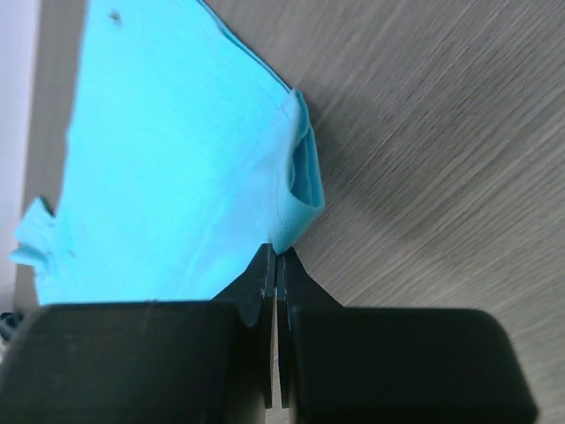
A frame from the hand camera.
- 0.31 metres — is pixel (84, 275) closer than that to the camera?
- No
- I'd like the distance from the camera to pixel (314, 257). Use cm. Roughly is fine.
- Maybe 23 centimetres.
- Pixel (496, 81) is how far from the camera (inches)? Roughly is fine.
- Depth: 6 inches.
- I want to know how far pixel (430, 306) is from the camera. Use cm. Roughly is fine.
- About 20 centimetres from the camera.
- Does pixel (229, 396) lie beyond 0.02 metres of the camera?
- Yes
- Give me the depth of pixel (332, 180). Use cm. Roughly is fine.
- Maybe 21 centimetres.
